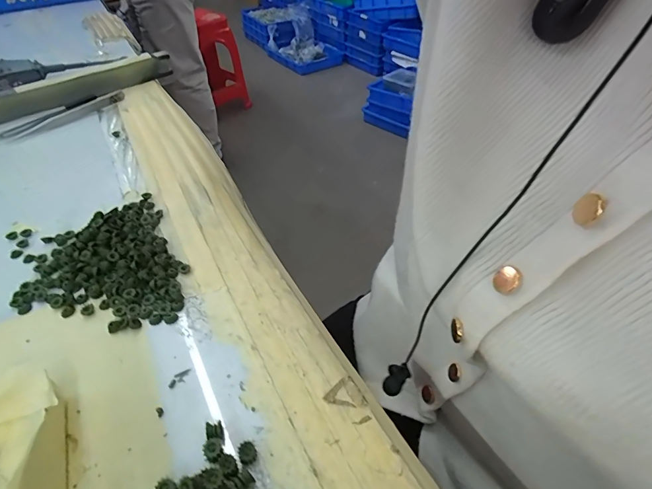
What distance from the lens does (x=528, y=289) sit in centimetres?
14.6

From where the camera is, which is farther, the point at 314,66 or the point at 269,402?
the point at 314,66

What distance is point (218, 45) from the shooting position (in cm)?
198.7

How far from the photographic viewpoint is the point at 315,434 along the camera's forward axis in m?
0.16

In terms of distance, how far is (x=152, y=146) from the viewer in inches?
12.39

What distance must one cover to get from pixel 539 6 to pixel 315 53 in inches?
109.99

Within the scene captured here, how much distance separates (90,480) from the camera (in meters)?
0.14

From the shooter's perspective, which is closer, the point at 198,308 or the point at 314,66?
the point at 198,308

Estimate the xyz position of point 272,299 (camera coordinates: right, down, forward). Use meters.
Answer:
(-0.031, 0.031, 0.210)

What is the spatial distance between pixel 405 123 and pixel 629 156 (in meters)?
1.76

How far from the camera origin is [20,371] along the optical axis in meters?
0.14

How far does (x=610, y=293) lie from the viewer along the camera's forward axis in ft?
0.43

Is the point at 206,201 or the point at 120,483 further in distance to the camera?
the point at 206,201

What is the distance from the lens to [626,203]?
0.423 feet

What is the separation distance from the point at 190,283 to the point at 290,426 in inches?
3.98

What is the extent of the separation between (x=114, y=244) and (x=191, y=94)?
1.43 meters

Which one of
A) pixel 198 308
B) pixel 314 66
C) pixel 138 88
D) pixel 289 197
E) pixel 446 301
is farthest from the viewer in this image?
pixel 314 66

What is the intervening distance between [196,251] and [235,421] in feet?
0.36

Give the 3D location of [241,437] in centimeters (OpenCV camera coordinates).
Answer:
(-3.6, 8.1, 15.6)

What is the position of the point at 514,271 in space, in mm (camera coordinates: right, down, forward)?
(70, 10, 151)

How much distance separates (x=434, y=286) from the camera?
0.595 feet

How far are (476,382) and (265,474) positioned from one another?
0.412ft

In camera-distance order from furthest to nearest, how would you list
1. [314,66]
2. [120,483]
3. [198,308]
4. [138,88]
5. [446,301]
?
[314,66]
[138,88]
[198,308]
[446,301]
[120,483]
